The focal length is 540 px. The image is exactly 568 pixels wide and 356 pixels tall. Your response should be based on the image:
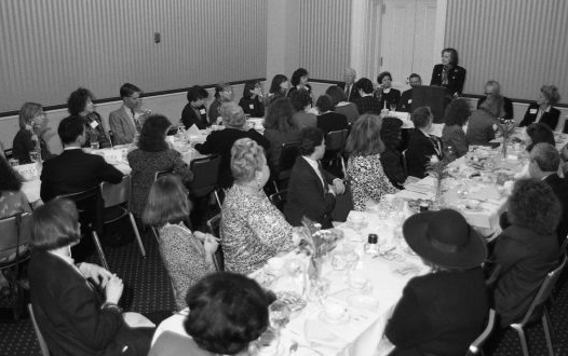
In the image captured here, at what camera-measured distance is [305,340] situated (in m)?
2.54

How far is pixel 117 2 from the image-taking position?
27.1 feet

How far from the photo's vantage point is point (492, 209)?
4.41 m

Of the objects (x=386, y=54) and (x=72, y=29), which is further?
(x=386, y=54)

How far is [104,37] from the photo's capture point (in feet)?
26.8

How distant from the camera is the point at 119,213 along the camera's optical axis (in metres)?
5.15

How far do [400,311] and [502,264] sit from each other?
119cm

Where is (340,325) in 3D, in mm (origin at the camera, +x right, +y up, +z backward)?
(278, -722, -2664)

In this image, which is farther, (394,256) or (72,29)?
(72,29)

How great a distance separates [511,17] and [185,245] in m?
8.15

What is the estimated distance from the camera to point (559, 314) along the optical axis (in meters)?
4.51

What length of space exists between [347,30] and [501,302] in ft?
27.5

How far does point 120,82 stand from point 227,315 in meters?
7.45

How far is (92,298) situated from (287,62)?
31.2 ft

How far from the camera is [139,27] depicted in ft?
28.5

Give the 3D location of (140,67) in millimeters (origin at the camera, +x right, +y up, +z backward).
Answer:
(-2327, 1800, -8838)

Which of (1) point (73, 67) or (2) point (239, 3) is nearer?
(1) point (73, 67)

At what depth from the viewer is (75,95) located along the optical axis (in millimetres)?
6177

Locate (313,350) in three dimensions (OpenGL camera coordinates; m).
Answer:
(0.14, -0.78, -2.48)

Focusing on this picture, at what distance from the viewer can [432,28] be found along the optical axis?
10445 mm

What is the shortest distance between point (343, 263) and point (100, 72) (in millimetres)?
6260

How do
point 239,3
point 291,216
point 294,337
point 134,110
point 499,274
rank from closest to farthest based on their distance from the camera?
point 294,337 < point 499,274 < point 291,216 < point 134,110 < point 239,3

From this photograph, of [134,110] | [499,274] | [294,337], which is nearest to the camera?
[294,337]
